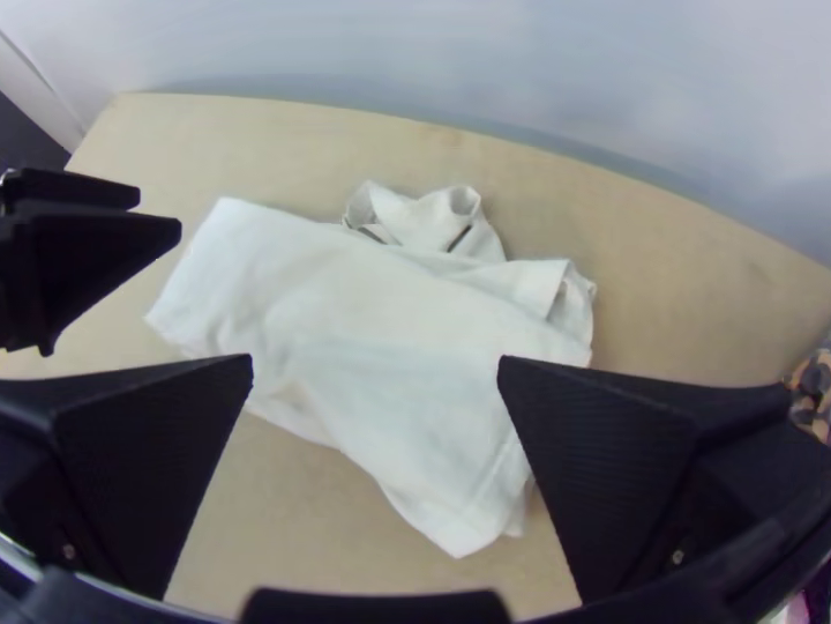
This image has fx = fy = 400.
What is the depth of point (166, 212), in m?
0.374
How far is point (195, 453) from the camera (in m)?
0.073
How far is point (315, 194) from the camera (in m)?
0.333
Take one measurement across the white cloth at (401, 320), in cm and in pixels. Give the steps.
Actual span ≈ 19.2 cm
Opposite edges: (315, 442), (479, 210)
Apparent span = sqrt((479 - 315)^2 + (442 - 210)^2) = 284 px
